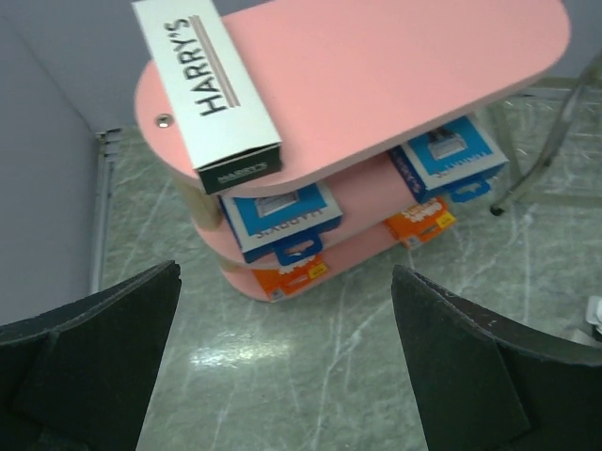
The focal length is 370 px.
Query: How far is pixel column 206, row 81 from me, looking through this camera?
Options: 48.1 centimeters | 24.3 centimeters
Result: 24.3 centimeters
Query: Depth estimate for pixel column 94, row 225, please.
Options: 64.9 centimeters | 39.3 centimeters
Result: 64.9 centimeters
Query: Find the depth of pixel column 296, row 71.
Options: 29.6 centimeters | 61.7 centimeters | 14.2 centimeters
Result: 29.6 centimeters
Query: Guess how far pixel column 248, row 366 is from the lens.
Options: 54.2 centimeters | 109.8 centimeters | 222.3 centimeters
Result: 54.2 centimeters
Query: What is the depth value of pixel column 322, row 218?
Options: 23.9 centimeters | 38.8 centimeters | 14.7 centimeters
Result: 38.8 centimeters
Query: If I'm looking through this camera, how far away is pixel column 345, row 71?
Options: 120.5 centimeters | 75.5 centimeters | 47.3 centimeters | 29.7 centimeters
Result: 29.7 centimeters
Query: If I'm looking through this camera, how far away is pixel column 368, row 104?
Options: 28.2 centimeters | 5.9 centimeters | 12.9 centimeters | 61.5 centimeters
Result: 28.2 centimeters
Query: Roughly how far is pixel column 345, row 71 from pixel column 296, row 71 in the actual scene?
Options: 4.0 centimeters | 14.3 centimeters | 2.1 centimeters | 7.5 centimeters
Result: 4.0 centimeters
